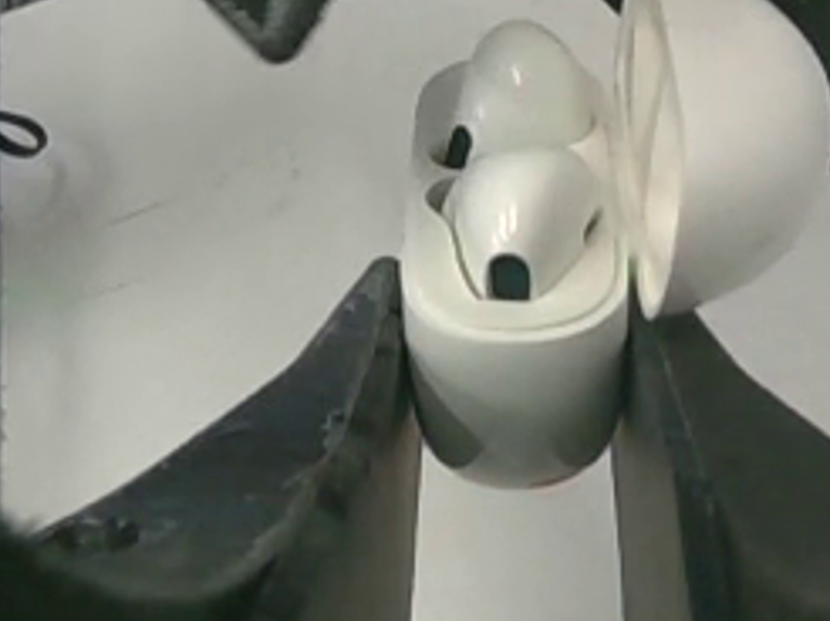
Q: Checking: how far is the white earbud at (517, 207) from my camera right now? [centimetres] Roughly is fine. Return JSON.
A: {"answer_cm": 12}
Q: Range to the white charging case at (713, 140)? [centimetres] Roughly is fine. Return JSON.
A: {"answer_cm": 11}
